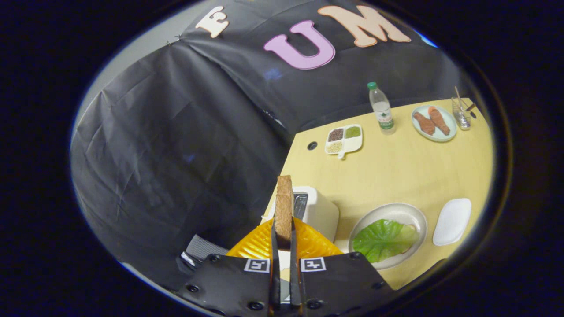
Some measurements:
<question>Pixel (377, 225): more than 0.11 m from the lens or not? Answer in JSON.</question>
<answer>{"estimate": true}</answer>
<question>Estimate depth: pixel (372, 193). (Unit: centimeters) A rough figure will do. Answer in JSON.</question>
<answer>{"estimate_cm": 36}</answer>
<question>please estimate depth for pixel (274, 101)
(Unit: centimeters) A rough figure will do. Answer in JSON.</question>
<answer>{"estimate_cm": 79}</answer>
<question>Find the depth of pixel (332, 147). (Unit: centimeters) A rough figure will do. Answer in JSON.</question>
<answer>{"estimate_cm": 58}</answer>
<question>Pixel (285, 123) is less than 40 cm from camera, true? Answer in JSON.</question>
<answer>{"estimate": false}</answer>
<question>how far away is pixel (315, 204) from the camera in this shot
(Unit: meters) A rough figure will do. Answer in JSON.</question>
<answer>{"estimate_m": 0.27}</answer>
